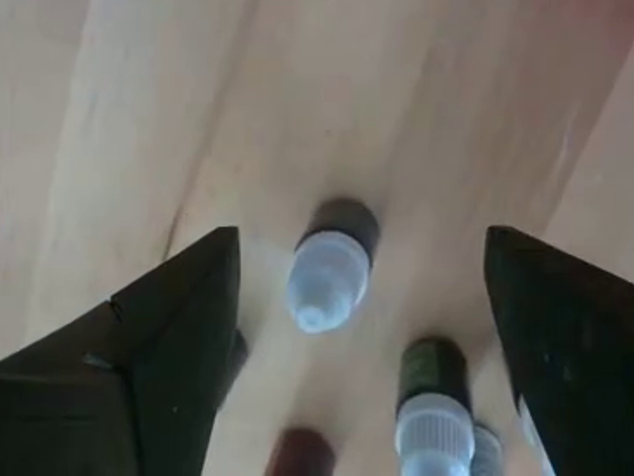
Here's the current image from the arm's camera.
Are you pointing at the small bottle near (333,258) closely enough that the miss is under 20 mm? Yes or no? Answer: yes
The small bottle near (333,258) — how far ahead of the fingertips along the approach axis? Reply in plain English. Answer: Something like 9 mm.
